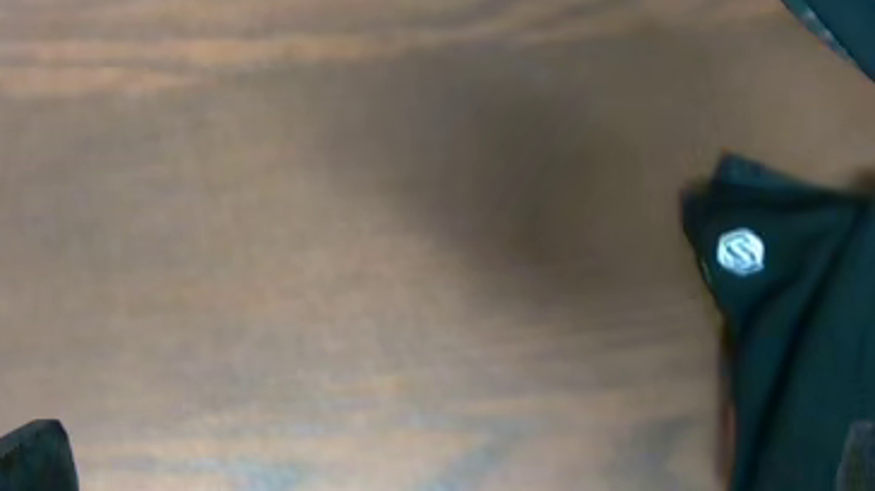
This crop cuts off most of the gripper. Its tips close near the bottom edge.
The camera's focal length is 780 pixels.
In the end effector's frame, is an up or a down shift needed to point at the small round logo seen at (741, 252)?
down
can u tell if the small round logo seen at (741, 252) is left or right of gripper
right
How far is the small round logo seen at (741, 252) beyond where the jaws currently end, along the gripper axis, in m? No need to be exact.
0.21 meters
